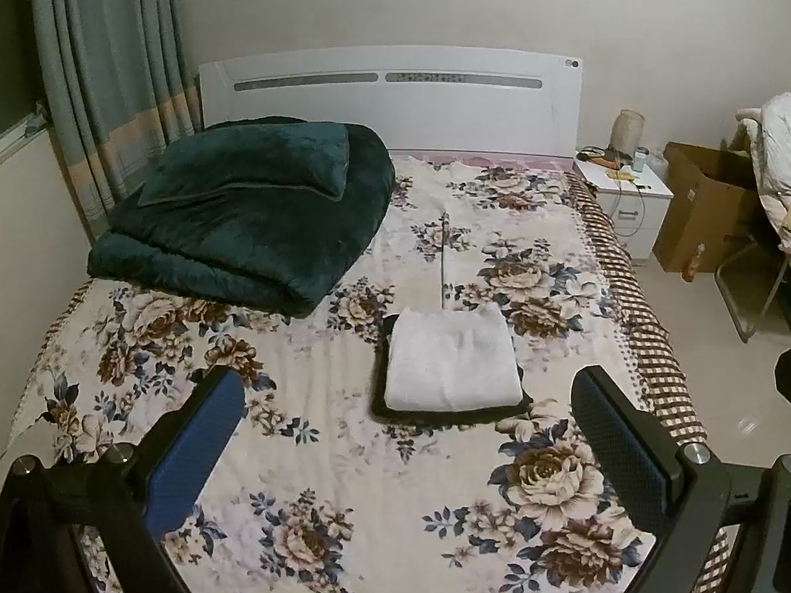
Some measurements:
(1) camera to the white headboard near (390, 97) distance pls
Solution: 169.0 centimeters
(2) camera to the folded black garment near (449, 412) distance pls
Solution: 72.0 centimeters
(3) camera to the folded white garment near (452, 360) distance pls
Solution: 72.9 centimeters
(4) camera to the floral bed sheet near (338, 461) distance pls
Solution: 64.3 centimeters
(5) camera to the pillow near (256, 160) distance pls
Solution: 111.1 centimeters
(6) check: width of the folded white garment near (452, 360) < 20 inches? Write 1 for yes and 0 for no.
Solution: 1
